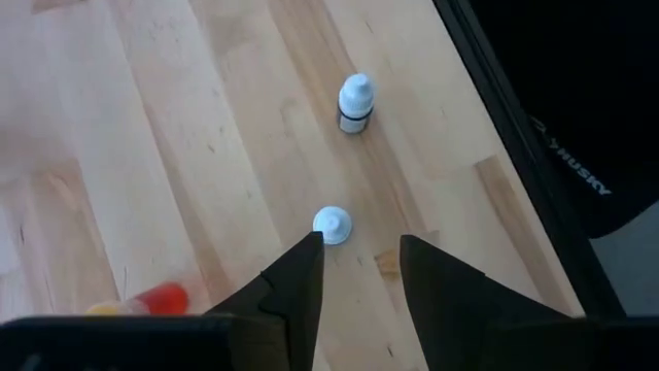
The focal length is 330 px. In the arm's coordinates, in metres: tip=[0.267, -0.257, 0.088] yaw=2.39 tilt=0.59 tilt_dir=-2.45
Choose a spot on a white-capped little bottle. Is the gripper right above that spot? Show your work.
White-capped little bottle: pixel (332, 224)
Spot straight below the gripper: (339, 256)
Error right in the picture: about -0.008 m
Error up in the picture: about 0.012 m
Picture right, in the arm's axes = (cos(yaw), sin(yaw)) = (cos(2.39), sin(2.39)) = (-0.731, 0.683)
Picture up, in the arm's axes = (-sin(yaw), cos(yaw)) = (-0.683, -0.731)
Move = error right * picture right + error up * picture up = -0.008 * (-0.731, 0.683) + 0.012 * (-0.683, -0.731) = (-0.002, -0.014) m
Goal = tip + move = (0.267, -0.257) + (-0.002, -0.014) = (0.265, -0.271) m
Length of the move = sqrt((-0.002)^2 + (-0.014)^2) = 0.014 m
Lined up (within 0.02 m)? 0.014 < 0.02, so yes
